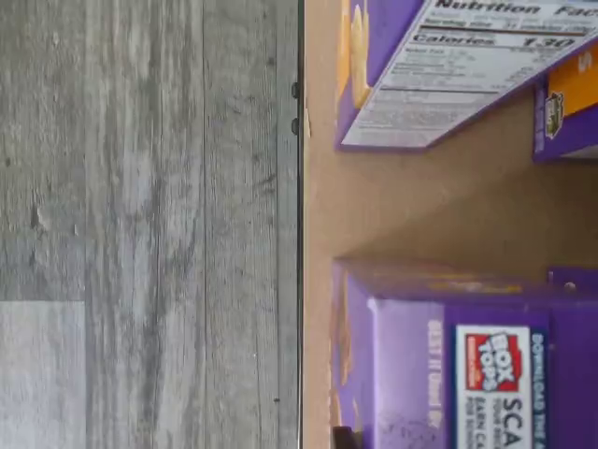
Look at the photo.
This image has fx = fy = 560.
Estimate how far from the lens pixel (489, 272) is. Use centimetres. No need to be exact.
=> 30
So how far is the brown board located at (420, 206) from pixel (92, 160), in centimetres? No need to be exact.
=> 21
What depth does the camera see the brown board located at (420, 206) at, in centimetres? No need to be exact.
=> 30
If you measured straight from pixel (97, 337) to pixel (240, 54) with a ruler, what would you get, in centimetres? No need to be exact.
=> 20
